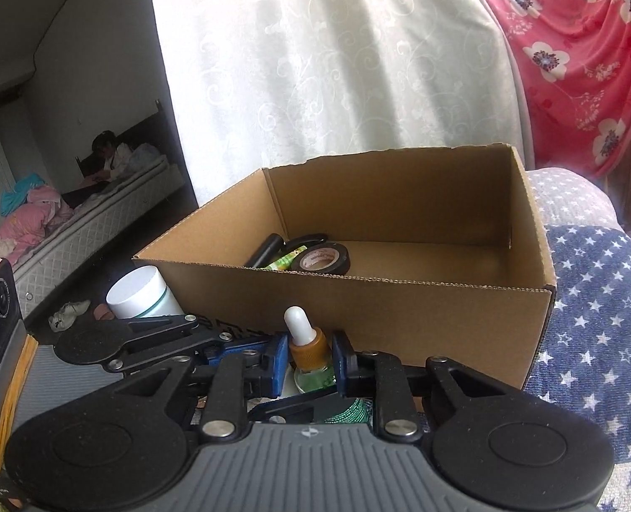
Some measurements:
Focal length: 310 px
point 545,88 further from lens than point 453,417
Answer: Yes
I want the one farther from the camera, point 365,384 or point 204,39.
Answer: point 204,39
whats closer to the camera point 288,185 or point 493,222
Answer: point 493,222
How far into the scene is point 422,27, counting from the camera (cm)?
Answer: 76.7
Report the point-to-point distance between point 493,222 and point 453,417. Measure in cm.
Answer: 27.7
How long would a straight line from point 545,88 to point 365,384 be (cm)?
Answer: 141.1
